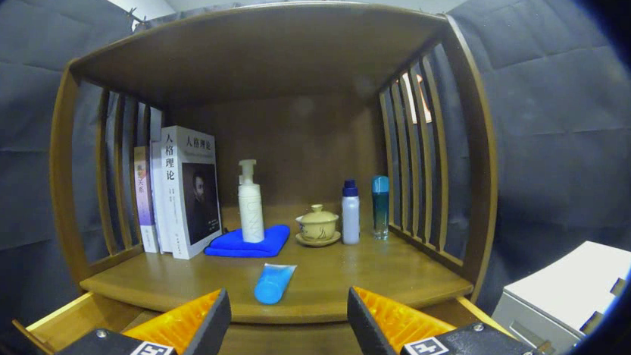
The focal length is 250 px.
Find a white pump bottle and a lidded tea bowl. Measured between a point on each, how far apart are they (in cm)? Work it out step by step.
White pump bottle: pixel (249, 203), depth ≈ 46.5 cm
Lidded tea bowl: pixel (317, 224), depth ≈ 43.7 cm
Offset in the image plane ≈ 13.2 cm
Depth offset = 46.5 - 43.7 = 2.8 cm
Distance = √(offset in the image plane² + depth offset²) = √(13.2² + 2.8²) = 13.5 cm
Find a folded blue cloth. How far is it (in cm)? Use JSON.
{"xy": [241, 248], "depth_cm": 41.7}
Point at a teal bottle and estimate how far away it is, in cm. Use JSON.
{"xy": [382, 205], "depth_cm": 46.2}
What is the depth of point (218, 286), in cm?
29.8
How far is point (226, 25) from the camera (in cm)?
23.5
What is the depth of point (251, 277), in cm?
32.6
